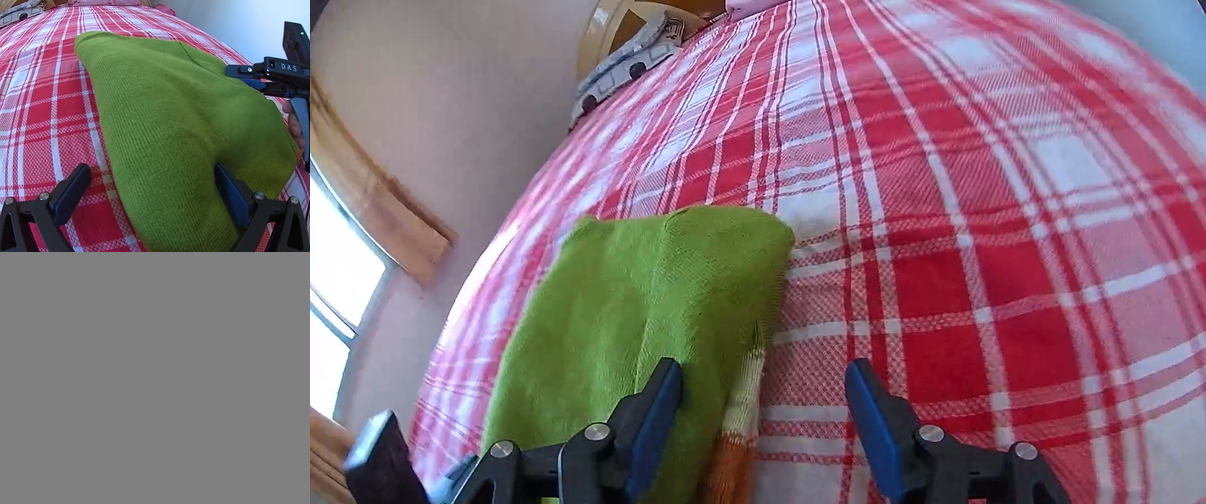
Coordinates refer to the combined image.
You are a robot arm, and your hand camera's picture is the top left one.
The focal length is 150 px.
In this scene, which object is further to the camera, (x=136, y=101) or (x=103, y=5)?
(x=103, y=5)

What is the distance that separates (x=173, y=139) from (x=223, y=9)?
1.80 meters

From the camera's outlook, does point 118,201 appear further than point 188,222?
Yes

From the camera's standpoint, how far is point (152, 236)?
6.4 centimetres

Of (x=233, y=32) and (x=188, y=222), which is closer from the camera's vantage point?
(x=188, y=222)

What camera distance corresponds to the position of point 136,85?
103 millimetres

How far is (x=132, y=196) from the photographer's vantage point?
73mm

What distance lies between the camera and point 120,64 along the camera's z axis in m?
0.12

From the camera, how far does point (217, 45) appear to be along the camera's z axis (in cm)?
43.0

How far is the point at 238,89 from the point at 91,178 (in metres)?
0.19

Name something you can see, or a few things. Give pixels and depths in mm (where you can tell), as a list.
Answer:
- grey patterned pillow (16, 14)
- folded green knit garment (179, 112): 100 mm
- red plaid bedspread (30, 107): 128 mm
- white wall (251, 1)

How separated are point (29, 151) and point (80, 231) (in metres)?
0.09

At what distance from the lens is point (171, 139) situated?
0.273 feet

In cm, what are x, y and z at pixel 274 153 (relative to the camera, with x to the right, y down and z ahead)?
(13.8, 3.2, 12.6)

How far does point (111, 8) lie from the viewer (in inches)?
25.87

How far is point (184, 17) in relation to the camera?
1.59 m

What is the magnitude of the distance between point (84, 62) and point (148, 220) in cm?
17.1

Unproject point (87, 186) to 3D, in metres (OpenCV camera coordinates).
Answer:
(-0.052, 0.048, 0.098)
